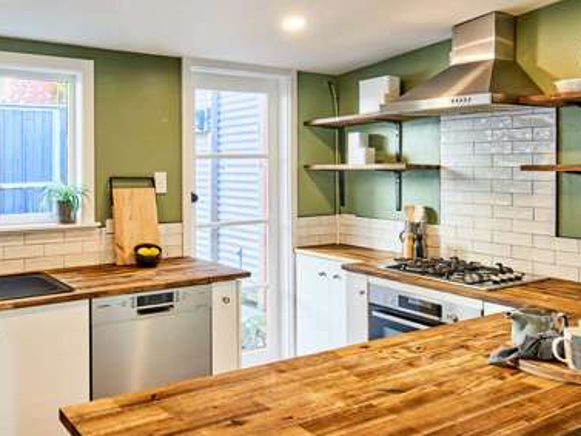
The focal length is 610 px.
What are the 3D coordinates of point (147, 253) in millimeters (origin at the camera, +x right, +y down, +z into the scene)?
(-809, 199, 3371)

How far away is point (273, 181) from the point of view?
4.43 meters

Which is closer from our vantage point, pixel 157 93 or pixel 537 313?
pixel 537 313

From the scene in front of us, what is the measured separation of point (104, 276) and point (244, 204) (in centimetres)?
146

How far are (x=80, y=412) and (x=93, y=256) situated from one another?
2.18 metres

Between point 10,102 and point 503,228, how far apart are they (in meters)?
2.77

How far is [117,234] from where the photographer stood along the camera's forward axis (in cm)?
344

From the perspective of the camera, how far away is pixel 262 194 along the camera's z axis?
4.41 m

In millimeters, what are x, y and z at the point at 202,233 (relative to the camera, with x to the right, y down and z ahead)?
(-597, 106, 4088)

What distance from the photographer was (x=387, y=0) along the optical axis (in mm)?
3076

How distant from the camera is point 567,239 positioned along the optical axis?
3306mm

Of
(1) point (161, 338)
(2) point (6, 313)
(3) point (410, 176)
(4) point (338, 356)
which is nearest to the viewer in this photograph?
(4) point (338, 356)

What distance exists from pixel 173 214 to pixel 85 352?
131cm

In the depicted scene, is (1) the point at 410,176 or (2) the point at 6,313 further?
(1) the point at 410,176

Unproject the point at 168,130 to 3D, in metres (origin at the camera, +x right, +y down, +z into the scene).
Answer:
(-0.76, -0.54, 3.77)

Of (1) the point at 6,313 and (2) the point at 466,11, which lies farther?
(2) the point at 466,11

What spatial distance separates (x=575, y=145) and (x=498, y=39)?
65 centimetres

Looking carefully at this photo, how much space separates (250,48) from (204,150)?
0.72m

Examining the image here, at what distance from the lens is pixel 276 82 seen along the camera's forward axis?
4440 millimetres

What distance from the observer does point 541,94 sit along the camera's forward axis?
3365 mm

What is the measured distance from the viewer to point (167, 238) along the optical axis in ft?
12.2

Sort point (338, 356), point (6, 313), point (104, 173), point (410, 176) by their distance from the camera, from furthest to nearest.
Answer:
point (410, 176) → point (104, 173) → point (6, 313) → point (338, 356)

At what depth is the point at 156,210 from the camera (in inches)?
143
